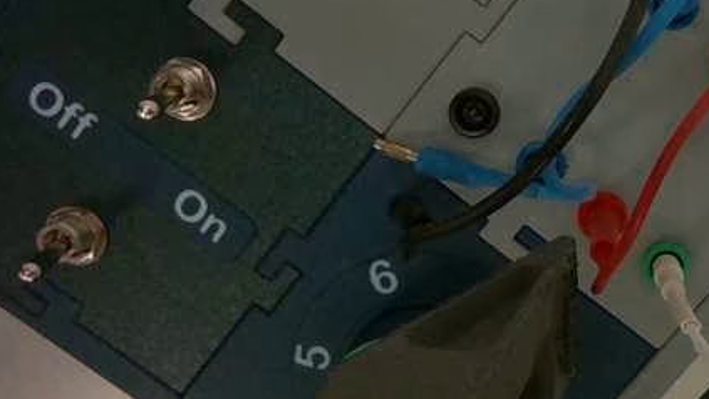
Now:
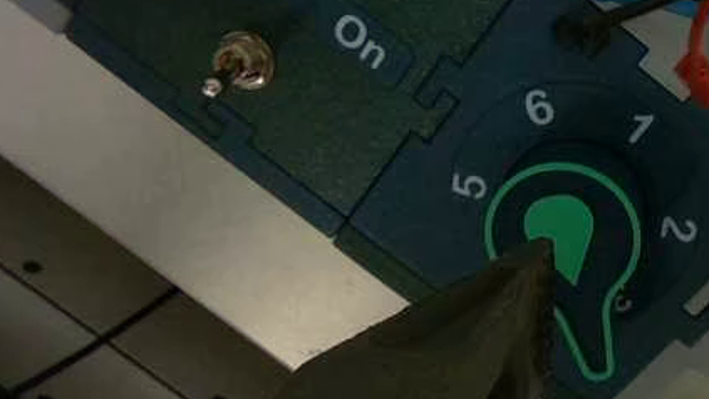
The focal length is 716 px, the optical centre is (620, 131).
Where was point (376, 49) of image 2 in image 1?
[217, 223]
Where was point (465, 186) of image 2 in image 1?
[307, 357]
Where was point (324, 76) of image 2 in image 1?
[161, 250]
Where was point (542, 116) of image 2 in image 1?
[386, 285]
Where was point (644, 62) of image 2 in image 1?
[484, 232]
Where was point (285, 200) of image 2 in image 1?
[112, 379]
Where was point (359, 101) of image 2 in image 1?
[197, 274]
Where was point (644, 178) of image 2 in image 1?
hidden
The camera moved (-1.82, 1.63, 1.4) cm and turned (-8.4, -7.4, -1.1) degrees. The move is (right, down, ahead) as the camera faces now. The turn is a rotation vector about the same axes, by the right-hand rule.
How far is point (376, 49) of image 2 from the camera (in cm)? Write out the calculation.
In image 1: (217, 223)
Lens distortion: small
Without the rotation = (217, 223) rotated by (8.4, 7.4, 1.1) degrees = (333, 109)
Disparity in y = 109 - 49 = 60 px
Pixels from centre = 109 - 131 = -22 px
Depth = (focal length · move down - pixels from centre · move ahead) / disparity = (716 · 1.63 - (-22) · 1.4) / 60 = (1167.08 - (-30.8)) / 60 = 1197.88 / 60 = 20.0 cm
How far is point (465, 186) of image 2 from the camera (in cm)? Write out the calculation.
In image 1: (307, 357)
Lens distortion: small
Without the rotation = (307, 357) rotated by (8.4, 7.4, 1.1) degrees = (417, 234)
Disparity in x = 417 - 465 = -48 px
Pixels from centre = 417 - 620 = -203 px
Depth = (focal length · move right - pixels from centre · move ahead) / disparity = (716 · (-1.82) - (-203) · 1.4) / (-48) = (-1303.12 - (-284.2)) / (-48) = -1018.92 / (-48) = 21.2 cm
